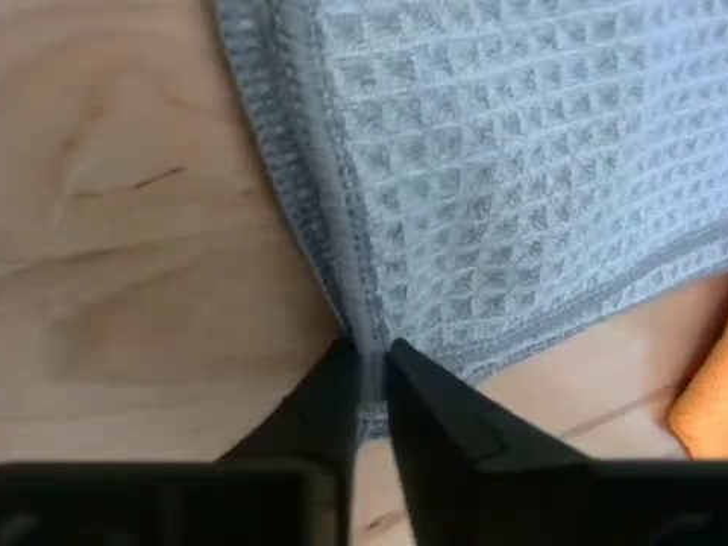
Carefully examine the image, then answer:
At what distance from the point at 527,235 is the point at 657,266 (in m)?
0.064

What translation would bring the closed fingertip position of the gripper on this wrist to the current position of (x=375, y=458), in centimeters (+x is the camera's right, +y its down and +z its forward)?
(0.1, 2.8, 1.8)

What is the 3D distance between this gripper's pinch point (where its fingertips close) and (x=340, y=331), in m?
0.010

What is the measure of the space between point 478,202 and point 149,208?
6.8 cm

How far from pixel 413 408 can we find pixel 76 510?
56 millimetres

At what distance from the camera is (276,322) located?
10.2 cm

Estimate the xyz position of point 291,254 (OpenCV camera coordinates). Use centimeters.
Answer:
(-1.5, -0.4, 9.9)

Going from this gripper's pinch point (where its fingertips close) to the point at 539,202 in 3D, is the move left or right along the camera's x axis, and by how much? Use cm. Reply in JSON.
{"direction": "right", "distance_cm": 3.9}

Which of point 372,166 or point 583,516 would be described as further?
point 372,166

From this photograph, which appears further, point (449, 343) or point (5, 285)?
point (449, 343)

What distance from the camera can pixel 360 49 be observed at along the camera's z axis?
0.287 ft

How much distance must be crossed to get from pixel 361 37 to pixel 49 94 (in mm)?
52

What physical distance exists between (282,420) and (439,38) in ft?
0.245

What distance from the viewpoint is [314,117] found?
0.088 m

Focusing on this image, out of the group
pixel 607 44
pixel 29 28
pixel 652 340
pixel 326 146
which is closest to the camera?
pixel 29 28

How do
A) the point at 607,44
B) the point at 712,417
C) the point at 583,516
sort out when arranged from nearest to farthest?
the point at 583,516
the point at 607,44
the point at 712,417

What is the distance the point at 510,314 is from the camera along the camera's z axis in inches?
5.21

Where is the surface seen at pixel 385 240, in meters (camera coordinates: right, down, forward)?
(0.004, -0.007, 0.103)

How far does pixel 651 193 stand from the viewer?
14.0 cm

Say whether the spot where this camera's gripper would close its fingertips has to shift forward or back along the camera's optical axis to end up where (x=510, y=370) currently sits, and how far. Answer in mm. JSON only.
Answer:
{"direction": "forward", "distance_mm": 35}

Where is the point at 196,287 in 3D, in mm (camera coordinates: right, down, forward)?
(-32, 3, 91)

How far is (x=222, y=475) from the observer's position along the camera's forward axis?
0.111ft

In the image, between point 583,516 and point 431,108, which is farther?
point 431,108

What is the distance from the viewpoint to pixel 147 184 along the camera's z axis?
0.081 m

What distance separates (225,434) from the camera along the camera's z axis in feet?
0.343

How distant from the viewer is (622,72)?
0.385ft

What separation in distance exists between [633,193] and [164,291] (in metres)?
0.121
